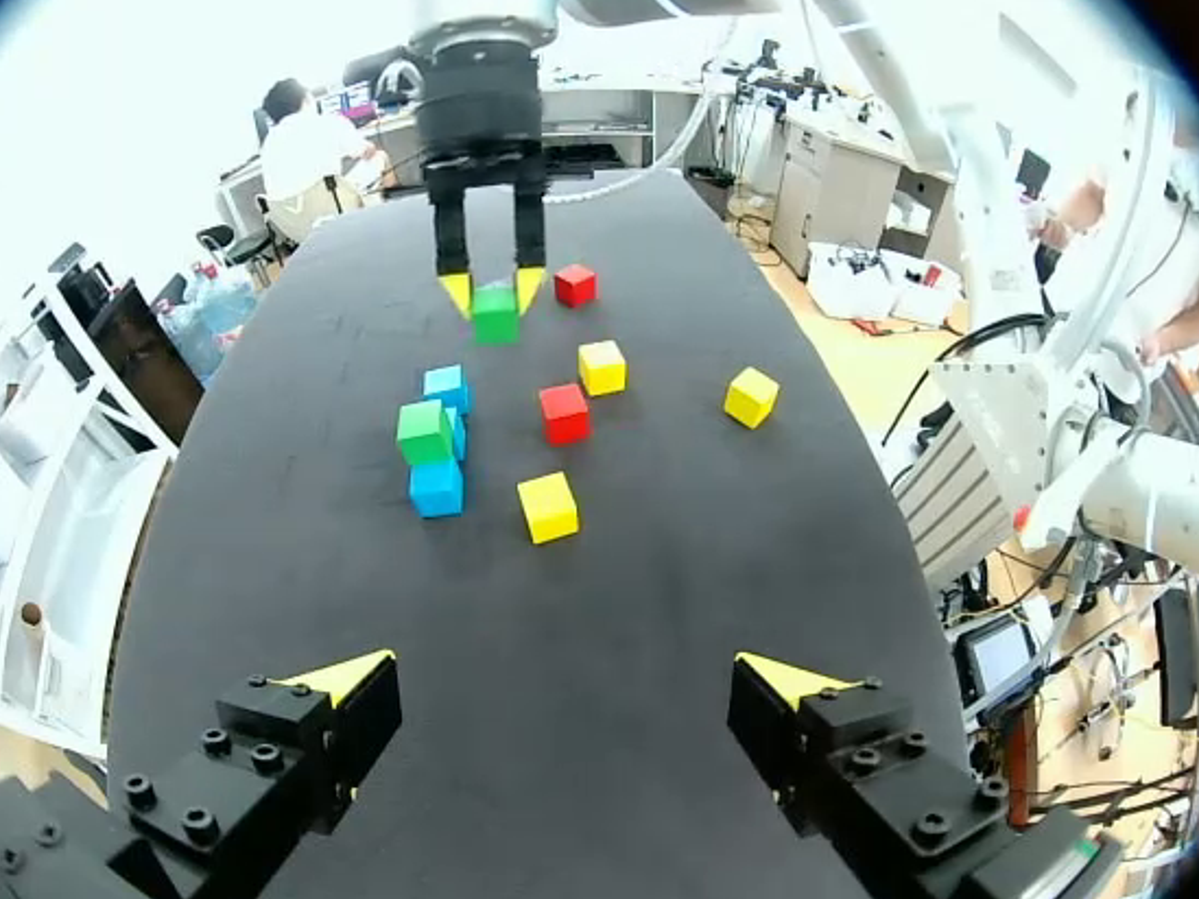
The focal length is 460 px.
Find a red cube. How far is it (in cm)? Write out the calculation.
Location: (564, 404)
Edge pixels: (560, 388), (570, 441)
Span in the image = sqrt((570 - 560)^2 + (441 - 388)^2) = 54 px
True span ≈ 4.0 cm
Distance = focal length * true span / span in the image = 460 * 4.0 / 54 = 34.1 cm
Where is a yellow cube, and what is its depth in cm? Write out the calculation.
Location: (549, 505)
Edge pixels: (541, 479), (558, 537)
Span in the image = sqrt((558 - 541)^2 + (537 - 479)^2) = 60 px
True span ≈ 3.9 cm
Distance = focal length * true span / span in the image = 460 * 3.9 / 60 = 29.9 cm
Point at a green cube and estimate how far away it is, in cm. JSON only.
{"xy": [494, 302], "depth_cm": 28.9}
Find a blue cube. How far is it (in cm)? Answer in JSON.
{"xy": [437, 483], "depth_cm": 29.8}
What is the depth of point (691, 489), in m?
0.317
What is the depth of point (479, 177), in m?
0.232
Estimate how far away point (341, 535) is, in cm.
31.5
